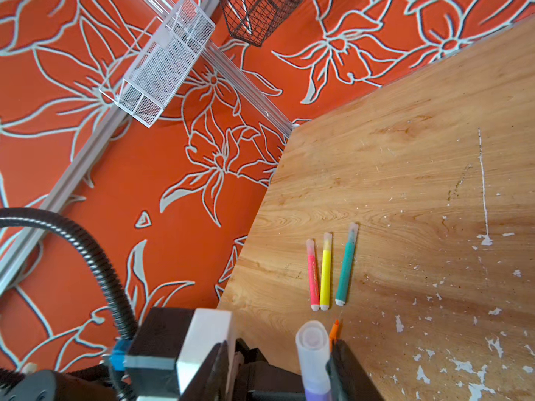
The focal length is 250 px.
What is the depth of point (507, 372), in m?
0.238
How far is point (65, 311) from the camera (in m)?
0.537
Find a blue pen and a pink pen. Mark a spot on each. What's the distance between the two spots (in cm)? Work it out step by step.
Blue pen: at (342, 292), depth ≈ 40.1 cm
Pink pen: at (309, 243), depth ≈ 51.8 cm
Difference in the image plane ≈ 6.9 cm
Depth difference = 51.8 - 40.1 = 11.7 cm
Distance = √(difference in the image plane² + depth difference²) = √(6.9² + 11.7²) = 13.6 cm
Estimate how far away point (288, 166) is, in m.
0.771
